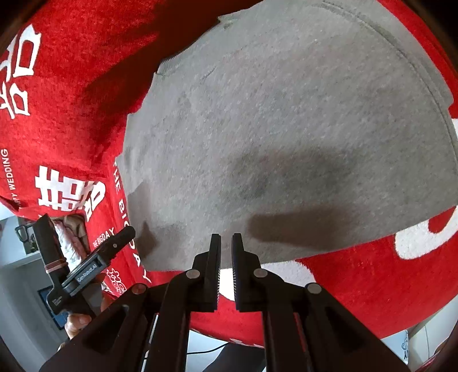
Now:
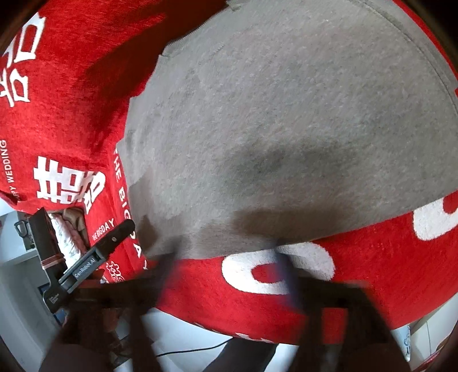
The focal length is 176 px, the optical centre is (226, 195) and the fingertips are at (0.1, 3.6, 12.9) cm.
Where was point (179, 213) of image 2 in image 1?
[176, 229]
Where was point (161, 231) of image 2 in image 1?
[158, 243]
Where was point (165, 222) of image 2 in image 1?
[163, 236]
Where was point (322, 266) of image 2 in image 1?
[304, 281]
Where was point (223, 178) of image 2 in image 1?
[213, 202]
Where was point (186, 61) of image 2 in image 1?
[180, 82]
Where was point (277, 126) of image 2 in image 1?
[261, 156]
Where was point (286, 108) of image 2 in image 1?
[270, 138]
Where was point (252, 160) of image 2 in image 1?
[237, 188]
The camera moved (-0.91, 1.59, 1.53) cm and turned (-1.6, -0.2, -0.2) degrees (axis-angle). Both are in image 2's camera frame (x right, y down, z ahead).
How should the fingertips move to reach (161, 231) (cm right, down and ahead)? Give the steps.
In image 1: (158, 243)
Lens distortion: small
Without the rotation = (158, 243) rotated by (1.6, 0.2, 0.2) degrees = (159, 237)
Disparity in y = 237 - 231 = 6 px, too small to triangulate
Depth by eye: about 21.2 cm
Right of the camera: about -8.5 cm
Down from the camera: about 4.6 cm
Offset = (right, down, depth) - fingertips = (-8.5, 4.6, 21.2) - (0.1, 3.6, 12.9) = (-8.6, 1.0, 8.3) cm
Is that point where the fingertips would close? no
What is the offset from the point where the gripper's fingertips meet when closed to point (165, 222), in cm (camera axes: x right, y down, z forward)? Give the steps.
In image 1: (163, 236)
Lens distortion: too large to triangulate
Depth by eye: about 20.1 cm
Right of the camera: about -7.3 cm
Down from the camera: about 3.2 cm
Offset = (right, down, depth) - fingertips = (-7.3, 3.2, 20.1) - (0.1, 3.6, 12.9) = (-7.4, -0.4, 7.2) cm
Is that point where the fingertips would close? no
